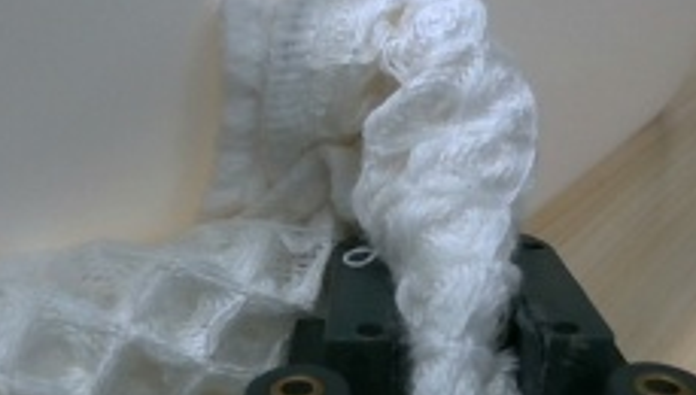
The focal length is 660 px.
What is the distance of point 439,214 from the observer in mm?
86

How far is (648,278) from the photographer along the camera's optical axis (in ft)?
0.63

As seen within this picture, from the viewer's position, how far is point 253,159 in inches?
3.96

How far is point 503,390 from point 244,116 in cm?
5.2

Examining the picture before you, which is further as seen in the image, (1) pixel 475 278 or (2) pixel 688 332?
(2) pixel 688 332

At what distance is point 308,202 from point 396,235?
0.85 inches

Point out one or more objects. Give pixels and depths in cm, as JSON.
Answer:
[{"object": "cloth", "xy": [442, 177], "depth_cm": 8.8}]

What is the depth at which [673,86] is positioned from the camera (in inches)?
9.07

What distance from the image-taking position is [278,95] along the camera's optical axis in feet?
0.31

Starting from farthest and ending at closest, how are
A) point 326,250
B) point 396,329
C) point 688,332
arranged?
point 688,332
point 326,250
point 396,329

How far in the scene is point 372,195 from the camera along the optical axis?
0.303ft

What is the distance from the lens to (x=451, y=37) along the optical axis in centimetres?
8.8

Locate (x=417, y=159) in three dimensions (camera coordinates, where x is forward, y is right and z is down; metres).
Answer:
(0.090, 0.010, -0.005)

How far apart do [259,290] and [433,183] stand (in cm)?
2.8

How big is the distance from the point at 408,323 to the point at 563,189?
0.15 m

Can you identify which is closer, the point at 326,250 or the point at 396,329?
the point at 396,329

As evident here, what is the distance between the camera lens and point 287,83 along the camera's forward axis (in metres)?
0.09

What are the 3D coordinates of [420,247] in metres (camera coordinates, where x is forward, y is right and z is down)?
(0.086, 0.010, 0.007)
